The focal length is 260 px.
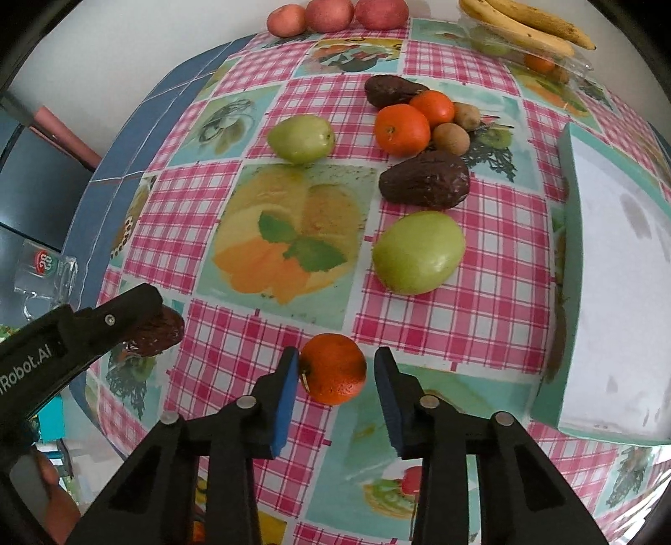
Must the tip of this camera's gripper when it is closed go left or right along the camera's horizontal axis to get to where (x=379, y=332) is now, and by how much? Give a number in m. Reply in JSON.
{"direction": "right", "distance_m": 0.025}

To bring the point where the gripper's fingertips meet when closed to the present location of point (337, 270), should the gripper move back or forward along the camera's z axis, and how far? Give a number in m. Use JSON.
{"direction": "forward", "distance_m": 0.027}

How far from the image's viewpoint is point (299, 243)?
166mm

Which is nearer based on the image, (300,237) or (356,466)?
(356,466)

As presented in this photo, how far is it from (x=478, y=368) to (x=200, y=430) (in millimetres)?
139

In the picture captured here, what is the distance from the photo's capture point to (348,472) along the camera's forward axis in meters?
0.122

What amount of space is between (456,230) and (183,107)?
1.340 ft

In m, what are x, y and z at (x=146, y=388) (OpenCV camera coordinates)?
(-0.157, 0.084, 0.162)

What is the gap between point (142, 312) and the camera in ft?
0.338

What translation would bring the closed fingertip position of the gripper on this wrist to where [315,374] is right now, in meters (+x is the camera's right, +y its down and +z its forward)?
(-0.009, 0.003, -0.016)

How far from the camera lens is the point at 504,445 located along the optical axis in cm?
5.2

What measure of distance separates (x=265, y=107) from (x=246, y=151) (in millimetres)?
65

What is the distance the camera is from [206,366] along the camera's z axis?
0.159m

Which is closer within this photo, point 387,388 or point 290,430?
point 387,388

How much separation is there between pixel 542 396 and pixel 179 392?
24.2cm

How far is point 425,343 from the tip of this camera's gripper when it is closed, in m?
0.051

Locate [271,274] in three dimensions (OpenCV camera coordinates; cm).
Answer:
(-4.1, -0.9, 16.5)

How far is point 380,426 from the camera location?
12.8cm

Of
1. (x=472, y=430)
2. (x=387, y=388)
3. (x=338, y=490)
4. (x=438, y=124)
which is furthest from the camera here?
(x=438, y=124)

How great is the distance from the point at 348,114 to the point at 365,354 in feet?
0.638

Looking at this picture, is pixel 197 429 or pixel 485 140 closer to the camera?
pixel 197 429

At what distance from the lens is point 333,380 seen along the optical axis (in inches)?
4.36

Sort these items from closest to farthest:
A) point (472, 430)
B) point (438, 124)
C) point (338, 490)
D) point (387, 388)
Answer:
point (472, 430) → point (387, 388) → point (338, 490) → point (438, 124)

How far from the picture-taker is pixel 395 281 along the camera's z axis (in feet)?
0.394

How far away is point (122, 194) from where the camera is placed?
0.249m

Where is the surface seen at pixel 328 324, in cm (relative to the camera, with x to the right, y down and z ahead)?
(-0.4, 2.1, 14.9)

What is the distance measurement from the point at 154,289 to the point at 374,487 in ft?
0.546
